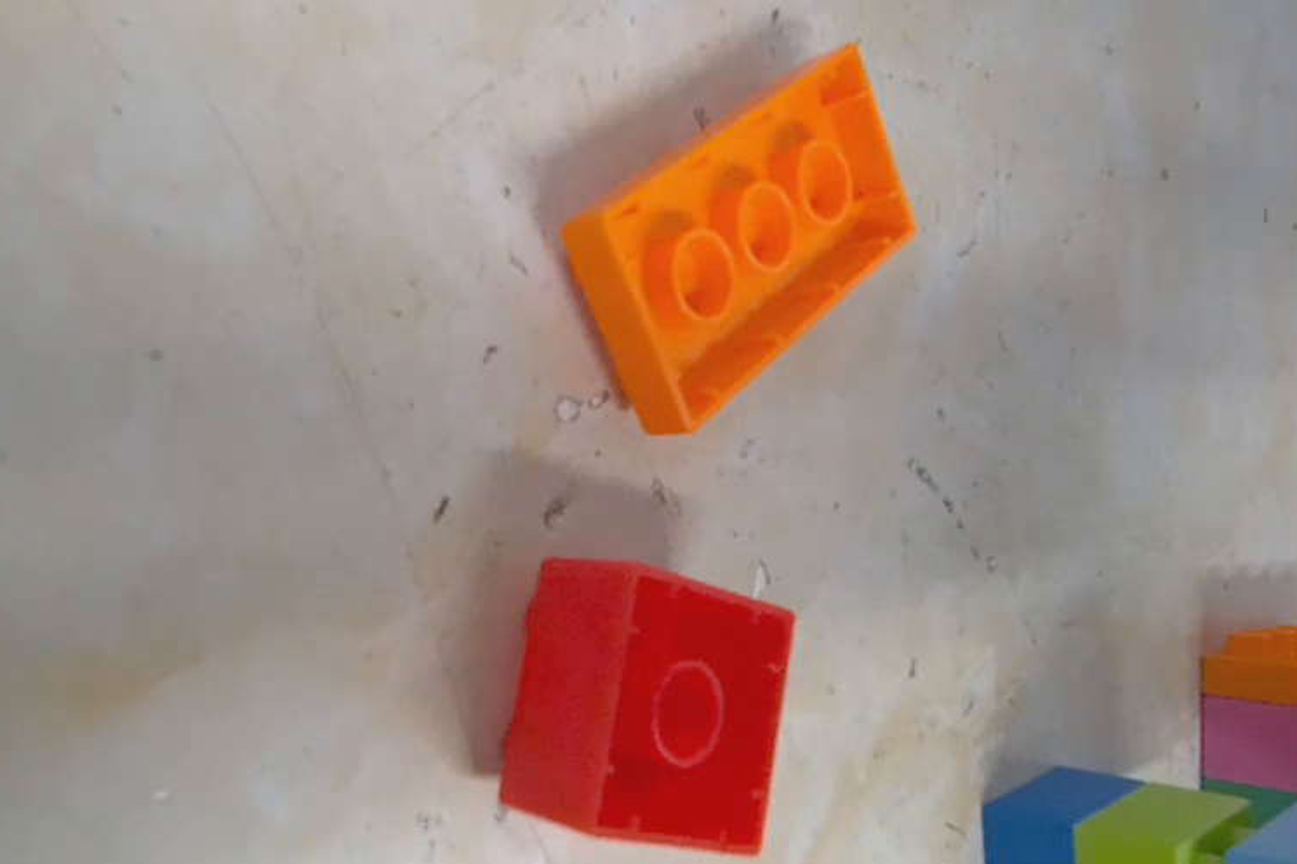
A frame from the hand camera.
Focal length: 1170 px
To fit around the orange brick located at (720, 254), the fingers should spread 3.2 centimeters.
